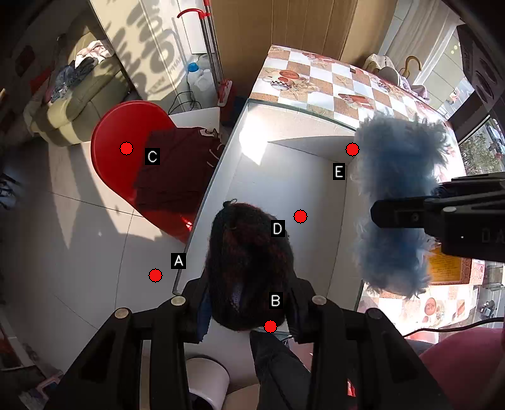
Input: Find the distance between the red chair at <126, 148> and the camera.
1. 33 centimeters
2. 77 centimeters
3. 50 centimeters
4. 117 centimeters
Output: 3. 50 centimeters
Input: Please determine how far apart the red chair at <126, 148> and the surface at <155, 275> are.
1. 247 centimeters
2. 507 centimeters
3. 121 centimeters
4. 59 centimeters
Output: 4. 59 centimeters
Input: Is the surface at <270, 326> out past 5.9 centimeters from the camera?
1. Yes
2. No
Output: 1. Yes
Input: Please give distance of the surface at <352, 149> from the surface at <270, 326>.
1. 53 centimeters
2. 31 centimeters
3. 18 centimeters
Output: 2. 31 centimeters
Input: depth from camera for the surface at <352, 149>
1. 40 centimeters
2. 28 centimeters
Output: 2. 28 centimeters
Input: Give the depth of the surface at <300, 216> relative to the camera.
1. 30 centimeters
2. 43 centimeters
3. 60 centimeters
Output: 1. 30 centimeters
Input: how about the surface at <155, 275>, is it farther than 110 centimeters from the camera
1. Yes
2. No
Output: 2. No
